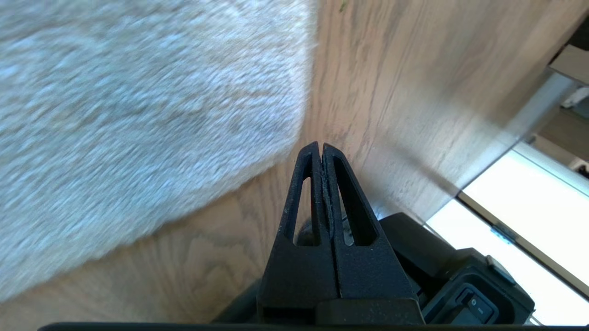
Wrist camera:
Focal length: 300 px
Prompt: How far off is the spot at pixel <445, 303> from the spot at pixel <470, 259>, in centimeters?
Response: Around 6.4 cm

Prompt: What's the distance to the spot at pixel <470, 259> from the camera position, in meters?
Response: Around 0.361 m

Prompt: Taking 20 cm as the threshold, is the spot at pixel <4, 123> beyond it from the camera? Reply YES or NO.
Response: NO

